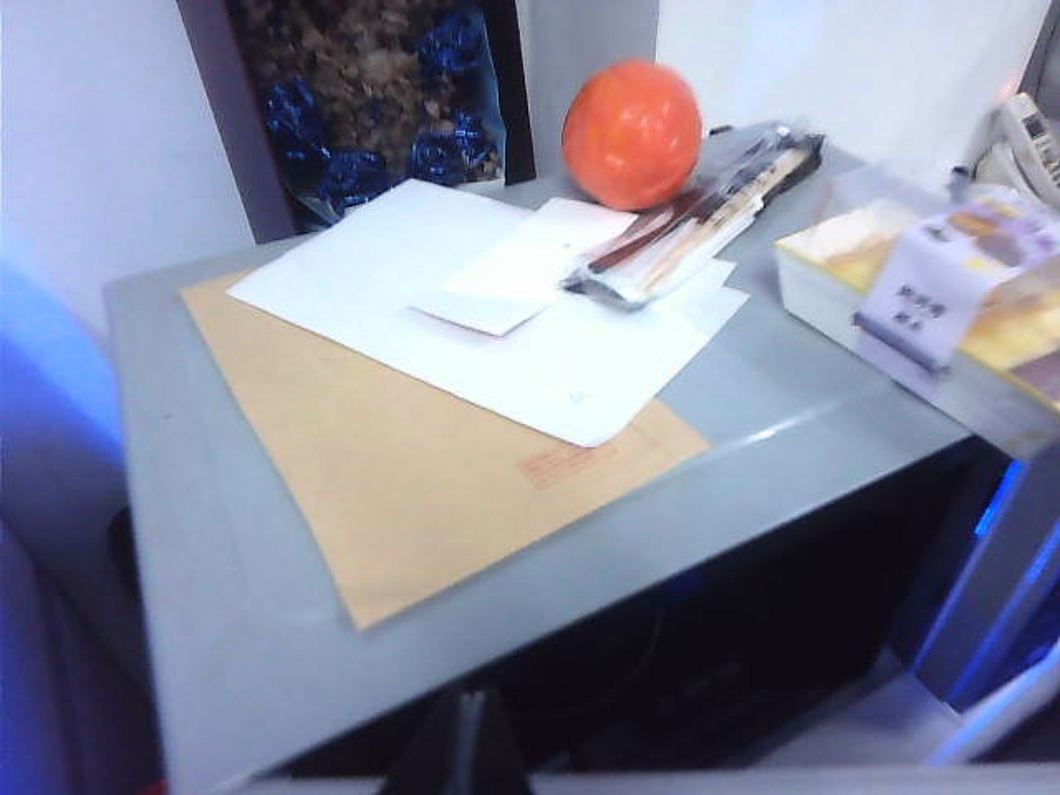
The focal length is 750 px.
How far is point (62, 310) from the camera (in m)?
0.655
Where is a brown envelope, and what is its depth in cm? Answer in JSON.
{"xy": [418, 487], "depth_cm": 27.4}
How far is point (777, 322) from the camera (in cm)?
34.9
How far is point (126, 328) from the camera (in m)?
0.357
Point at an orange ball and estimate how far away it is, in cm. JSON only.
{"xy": [635, 125], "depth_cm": 38.6}
